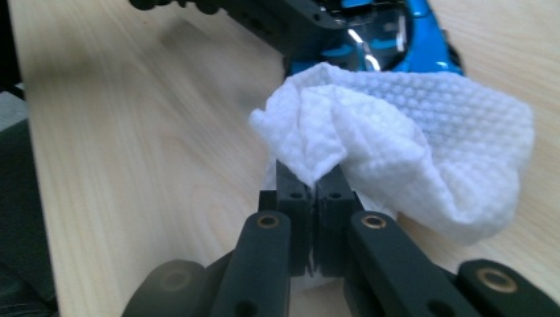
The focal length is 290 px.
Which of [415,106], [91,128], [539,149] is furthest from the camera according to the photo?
[91,128]

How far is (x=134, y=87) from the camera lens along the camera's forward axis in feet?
0.593

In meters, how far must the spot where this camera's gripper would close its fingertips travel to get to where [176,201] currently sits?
0.061

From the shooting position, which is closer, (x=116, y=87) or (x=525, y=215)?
(x=525, y=215)

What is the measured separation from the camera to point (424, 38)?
0.368ft

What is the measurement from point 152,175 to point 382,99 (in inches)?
4.41

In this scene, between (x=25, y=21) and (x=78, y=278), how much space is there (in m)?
0.280

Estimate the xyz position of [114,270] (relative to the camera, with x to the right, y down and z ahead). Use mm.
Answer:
(-71, 48, 122)

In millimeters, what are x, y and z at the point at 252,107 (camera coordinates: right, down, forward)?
(-14, -26, 148)

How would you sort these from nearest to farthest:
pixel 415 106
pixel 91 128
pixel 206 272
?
pixel 206 272
pixel 415 106
pixel 91 128

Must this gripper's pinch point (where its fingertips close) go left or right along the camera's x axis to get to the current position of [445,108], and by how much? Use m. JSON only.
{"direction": "right", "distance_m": 0.038}

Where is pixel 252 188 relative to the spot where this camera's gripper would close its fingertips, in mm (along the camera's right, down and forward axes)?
(-20, 7, 13)

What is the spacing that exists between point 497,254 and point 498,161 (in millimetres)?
39

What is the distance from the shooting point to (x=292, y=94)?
0.303ft

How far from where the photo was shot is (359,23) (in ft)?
0.394

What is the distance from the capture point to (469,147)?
7.7 cm

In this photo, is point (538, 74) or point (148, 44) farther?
point (148, 44)

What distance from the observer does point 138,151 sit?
0.500 feet

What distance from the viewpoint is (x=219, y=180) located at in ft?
0.431

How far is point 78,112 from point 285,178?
0.168 m

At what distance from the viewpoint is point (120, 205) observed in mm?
138

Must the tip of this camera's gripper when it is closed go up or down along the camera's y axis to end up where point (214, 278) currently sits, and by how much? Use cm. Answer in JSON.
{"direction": "down", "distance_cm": 1.8}

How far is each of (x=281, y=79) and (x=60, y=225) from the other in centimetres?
13.3

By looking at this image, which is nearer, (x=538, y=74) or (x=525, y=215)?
(x=525, y=215)

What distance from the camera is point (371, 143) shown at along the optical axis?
8.0cm

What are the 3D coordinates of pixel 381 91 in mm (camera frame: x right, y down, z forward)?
(31, -20, 87)

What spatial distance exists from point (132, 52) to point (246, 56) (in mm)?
90
